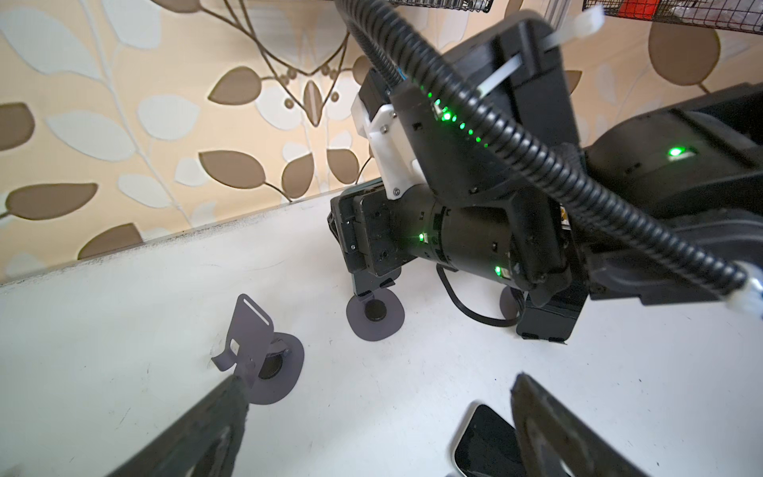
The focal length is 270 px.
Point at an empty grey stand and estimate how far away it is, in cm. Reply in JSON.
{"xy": [251, 330], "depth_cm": 27.3}
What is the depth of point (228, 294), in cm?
41.0
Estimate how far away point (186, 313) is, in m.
0.387
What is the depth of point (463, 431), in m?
0.298
